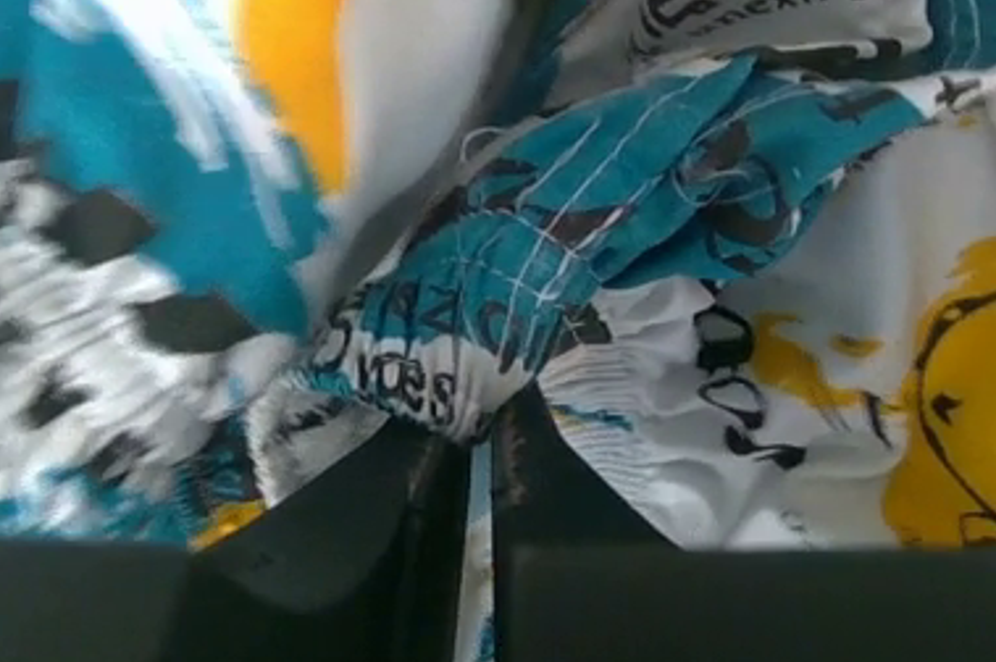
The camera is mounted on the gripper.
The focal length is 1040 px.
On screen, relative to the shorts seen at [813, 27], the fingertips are lower.
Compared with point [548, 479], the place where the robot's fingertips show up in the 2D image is higher.
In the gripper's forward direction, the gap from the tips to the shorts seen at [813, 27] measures 1.6 cm.
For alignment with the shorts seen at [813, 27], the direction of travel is right.
